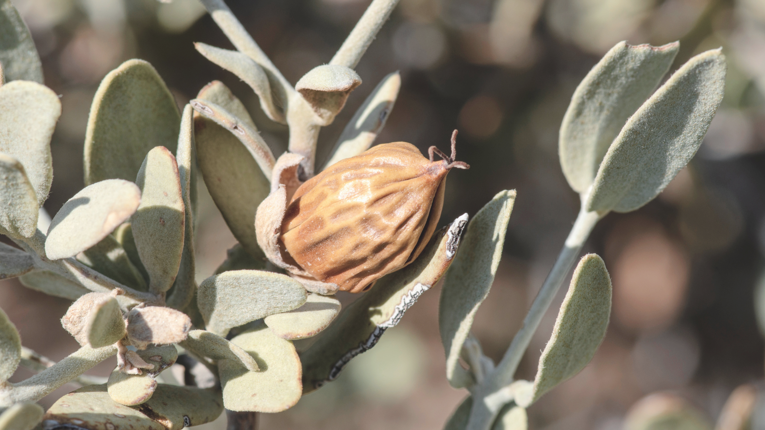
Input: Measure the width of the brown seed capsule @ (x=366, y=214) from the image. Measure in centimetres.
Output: ~1.3 centimeters
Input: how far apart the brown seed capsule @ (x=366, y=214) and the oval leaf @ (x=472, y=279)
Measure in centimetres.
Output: ~1.6 centimeters
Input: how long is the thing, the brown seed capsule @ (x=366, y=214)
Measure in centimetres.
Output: ~1.9 centimeters
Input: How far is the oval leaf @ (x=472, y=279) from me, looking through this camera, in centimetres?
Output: ~8.9 centimeters
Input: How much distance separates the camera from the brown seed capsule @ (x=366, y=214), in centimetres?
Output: ~8.1 centimeters
